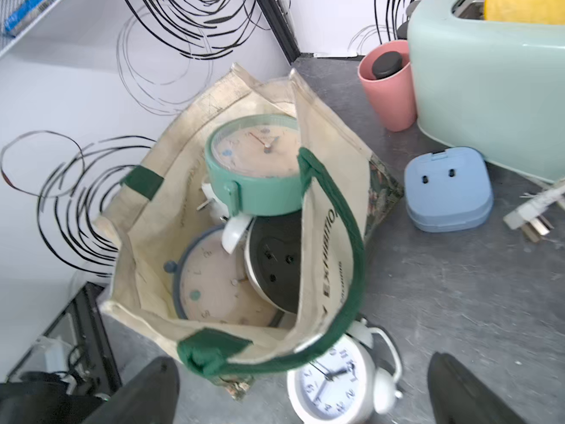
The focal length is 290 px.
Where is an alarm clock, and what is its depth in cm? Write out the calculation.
Pixel: (338, 387)
Edges: (300, 417), (397, 352)
Size in pixels = sqrt((397 - 300)^2 + (417 - 352)^2) = 117 px
Actual size: about 11.6 cm
Distance = focal length * actual size / size in pixels = 290 * 11.6 / 117 = 28.8 cm
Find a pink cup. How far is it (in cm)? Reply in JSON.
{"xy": [389, 92], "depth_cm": 39.4}
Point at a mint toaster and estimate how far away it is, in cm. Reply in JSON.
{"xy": [557, 100], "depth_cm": 24.2}
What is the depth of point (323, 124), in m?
0.269
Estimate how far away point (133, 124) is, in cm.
60.8
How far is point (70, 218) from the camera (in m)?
0.590
